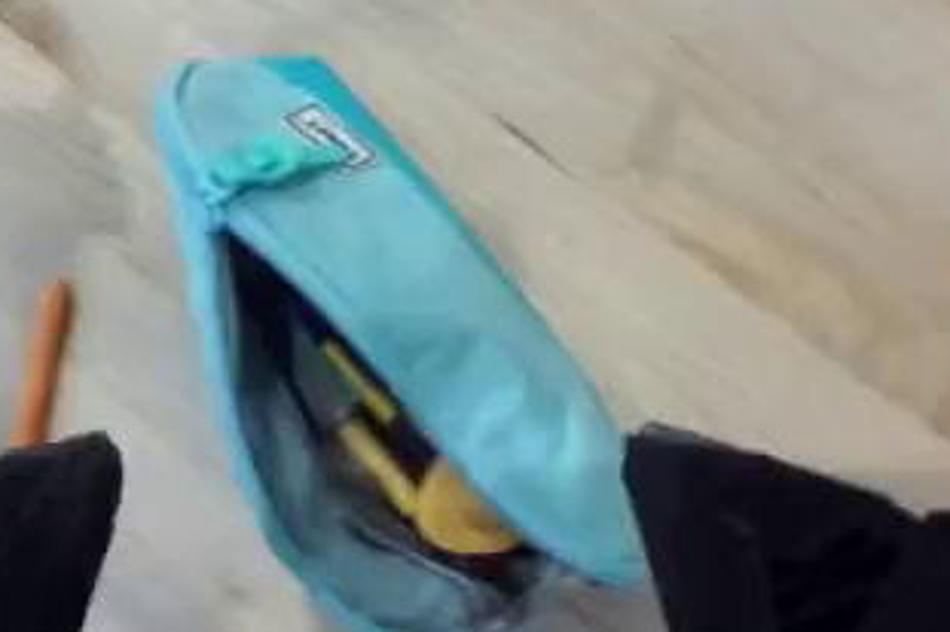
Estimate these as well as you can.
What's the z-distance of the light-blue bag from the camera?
36.5 cm
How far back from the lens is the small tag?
39.4 cm
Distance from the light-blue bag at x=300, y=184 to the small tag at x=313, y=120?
4.0 cm
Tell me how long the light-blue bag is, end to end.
21.9 cm
